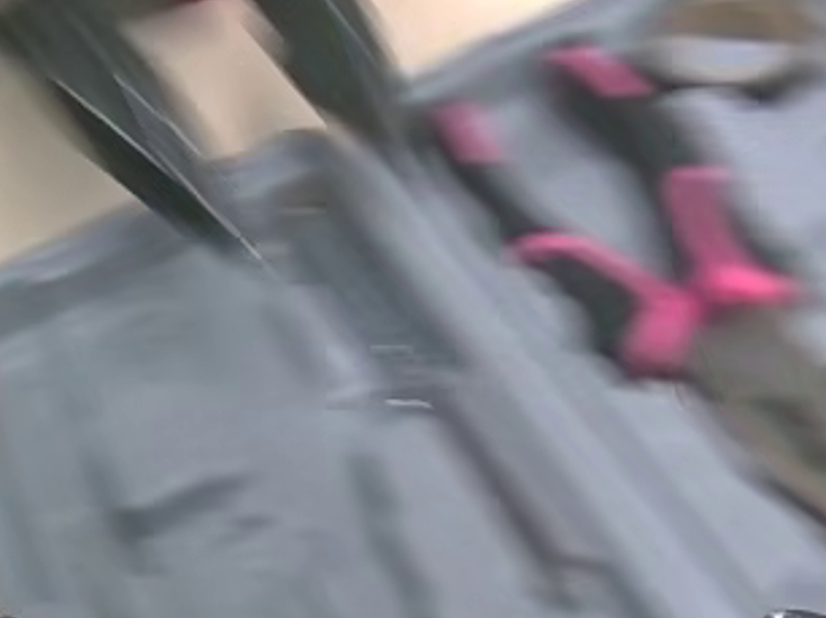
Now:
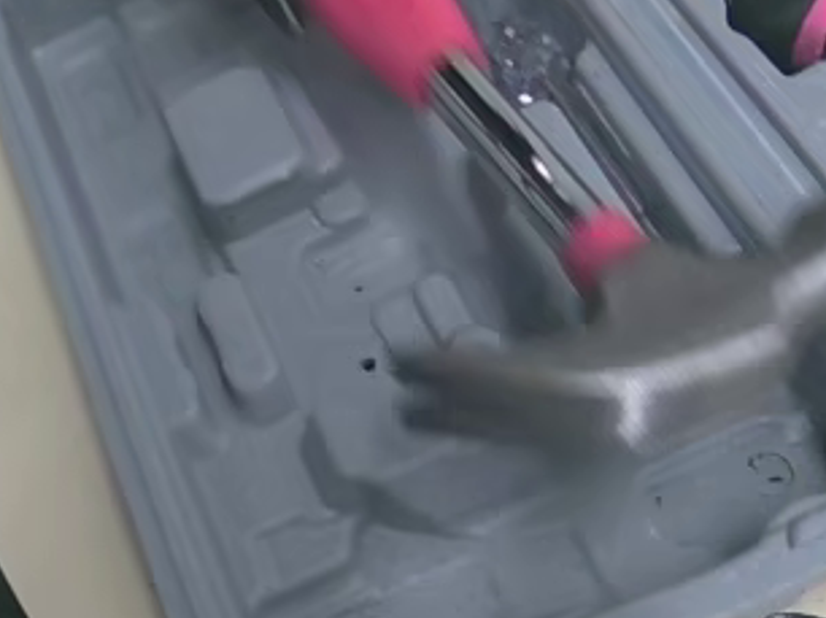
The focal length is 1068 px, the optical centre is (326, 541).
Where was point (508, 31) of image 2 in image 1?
[383, 348]
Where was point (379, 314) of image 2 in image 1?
[281, 608]
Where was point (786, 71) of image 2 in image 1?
[619, 389]
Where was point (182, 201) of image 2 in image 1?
[103, 503]
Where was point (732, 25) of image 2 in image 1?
[572, 348]
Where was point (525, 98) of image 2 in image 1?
[401, 414]
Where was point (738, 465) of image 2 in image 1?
out of view
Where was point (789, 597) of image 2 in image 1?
out of view
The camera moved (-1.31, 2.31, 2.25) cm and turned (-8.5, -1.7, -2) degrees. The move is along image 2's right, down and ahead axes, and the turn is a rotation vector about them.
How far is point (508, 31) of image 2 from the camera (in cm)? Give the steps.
Same point in image 1: (383, 348)
Lens distortion: small
Corrected for the turn = (383, 348) rotated by (8.5, 1.7, 2) degrees = (428, 181)
Shift in y = 181 - 31 = 150 px
Pixels from centre = 181 - 541 = -360 px
Depth = (focal length * move down - pixels from centre * move ahead) / shift = (1068 * 2.31 - (-360) * 2.25) / 150 = (2467.08 - (-810)) / 150 = 3277.08 / 150 = 21.8 cm
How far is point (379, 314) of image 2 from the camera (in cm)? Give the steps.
Same point in image 1: (281, 608)
Lens distortion: small
Corrected for the turn = (281, 608) rotated by (8.5, 1.7, 2) degrees = (313, 448)
Shift in y = 448 - 314 = 134 px
Pixels from centre = 448 - 541 = -93 px
Depth = (focal length * move down - pixels from centre * move ahead) / shift = (1068 * 2.31 - (-93) * 2.25) / 134 = (2467.08 - (-209.25)) / 134 = 2676.33 / 134 = 20.0 cm
